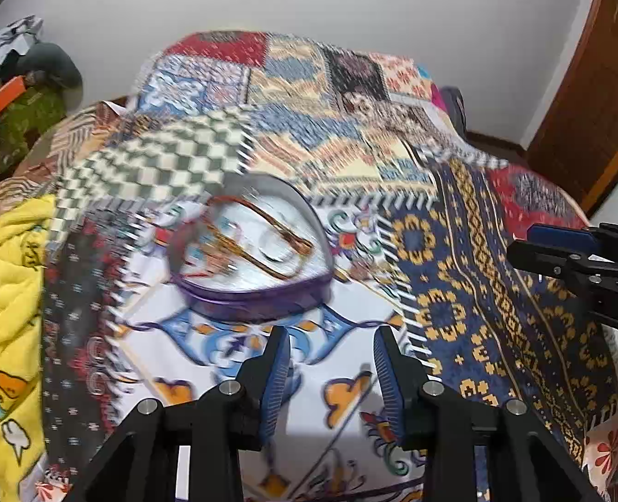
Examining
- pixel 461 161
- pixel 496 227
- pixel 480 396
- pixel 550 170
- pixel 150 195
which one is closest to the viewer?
pixel 480 396

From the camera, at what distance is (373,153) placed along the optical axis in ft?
0.844

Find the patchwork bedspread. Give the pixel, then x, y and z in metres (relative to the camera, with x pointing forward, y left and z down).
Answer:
[470,299], at (0.193, -0.126, 0.037)

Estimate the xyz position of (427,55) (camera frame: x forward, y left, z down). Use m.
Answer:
(1.189, -0.625, -1.100)

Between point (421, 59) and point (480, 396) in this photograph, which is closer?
point (480, 396)

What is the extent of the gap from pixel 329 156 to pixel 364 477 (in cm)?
23.9

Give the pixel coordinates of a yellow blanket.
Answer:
(6, 299)

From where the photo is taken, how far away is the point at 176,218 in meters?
0.197

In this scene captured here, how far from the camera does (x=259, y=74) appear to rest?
20.53 inches

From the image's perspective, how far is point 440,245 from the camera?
0.743 ft

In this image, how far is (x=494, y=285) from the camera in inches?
8.17

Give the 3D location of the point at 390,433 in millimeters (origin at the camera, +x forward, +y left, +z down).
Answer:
(127, -43, 100)

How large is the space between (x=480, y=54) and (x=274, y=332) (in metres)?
1.881

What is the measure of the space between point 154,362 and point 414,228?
0.710 feet

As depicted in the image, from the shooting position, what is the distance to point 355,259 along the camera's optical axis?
0.680ft

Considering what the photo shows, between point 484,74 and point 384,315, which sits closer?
point 384,315

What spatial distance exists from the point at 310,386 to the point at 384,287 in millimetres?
88

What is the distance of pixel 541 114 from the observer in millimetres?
1377

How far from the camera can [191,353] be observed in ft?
0.464

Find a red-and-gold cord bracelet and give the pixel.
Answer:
(259, 239)
